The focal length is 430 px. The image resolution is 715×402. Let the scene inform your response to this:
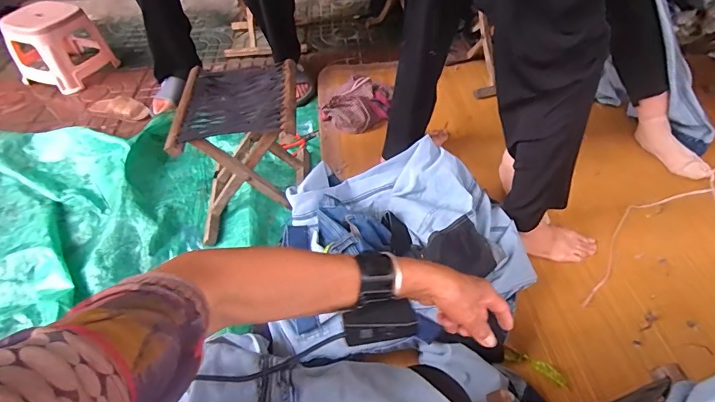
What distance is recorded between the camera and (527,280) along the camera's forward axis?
87.1cm

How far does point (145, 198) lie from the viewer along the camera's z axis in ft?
3.617

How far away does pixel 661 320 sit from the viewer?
856mm

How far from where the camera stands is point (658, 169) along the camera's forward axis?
1.143 meters

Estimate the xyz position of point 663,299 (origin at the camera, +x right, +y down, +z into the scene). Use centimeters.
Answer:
(62.5, 20.1, 88.3)

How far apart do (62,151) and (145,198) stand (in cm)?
33.3

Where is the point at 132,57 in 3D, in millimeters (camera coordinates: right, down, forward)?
(-885, -567, 1703)

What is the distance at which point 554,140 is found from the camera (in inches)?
31.19

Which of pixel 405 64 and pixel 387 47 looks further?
pixel 387 47

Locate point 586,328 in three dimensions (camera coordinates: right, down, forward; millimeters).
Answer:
(453, 252, 856)

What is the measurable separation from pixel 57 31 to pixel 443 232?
149.8 cm

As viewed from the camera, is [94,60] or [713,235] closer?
[713,235]

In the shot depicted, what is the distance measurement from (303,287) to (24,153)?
1.251 meters

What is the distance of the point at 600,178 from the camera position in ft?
3.632

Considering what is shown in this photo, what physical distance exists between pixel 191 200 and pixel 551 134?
865 mm

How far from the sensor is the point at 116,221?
101.0cm

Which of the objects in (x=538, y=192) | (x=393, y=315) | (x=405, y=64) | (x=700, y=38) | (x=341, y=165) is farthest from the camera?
(x=700, y=38)

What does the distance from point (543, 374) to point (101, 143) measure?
121.3 centimetres

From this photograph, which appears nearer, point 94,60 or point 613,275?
point 613,275

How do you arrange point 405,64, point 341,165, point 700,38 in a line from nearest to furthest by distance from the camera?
point 405,64 < point 341,165 < point 700,38

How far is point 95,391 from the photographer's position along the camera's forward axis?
0.777 ft

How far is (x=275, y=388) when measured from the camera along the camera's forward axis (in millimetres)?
375

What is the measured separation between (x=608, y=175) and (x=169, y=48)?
131.9cm
